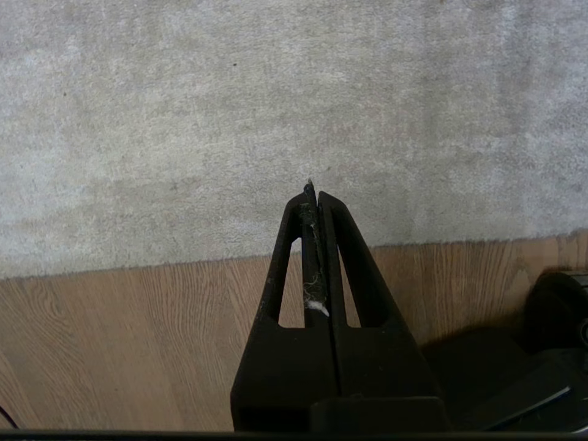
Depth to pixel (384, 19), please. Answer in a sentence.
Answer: The camera is 41.2 cm from pixel (384, 19).
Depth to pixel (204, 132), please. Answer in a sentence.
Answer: The camera is 46.1 cm from pixel (204, 132).
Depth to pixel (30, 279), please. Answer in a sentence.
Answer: The camera is 56.7 cm from pixel (30, 279).
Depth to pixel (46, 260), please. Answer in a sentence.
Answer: The camera is 54.5 cm from pixel (46, 260).
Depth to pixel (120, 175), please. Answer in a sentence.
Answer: The camera is 48.6 cm from pixel (120, 175).
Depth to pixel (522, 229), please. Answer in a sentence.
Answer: The camera is 49.1 cm from pixel (522, 229).
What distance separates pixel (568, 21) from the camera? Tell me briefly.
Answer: 41.0 cm, roughly.
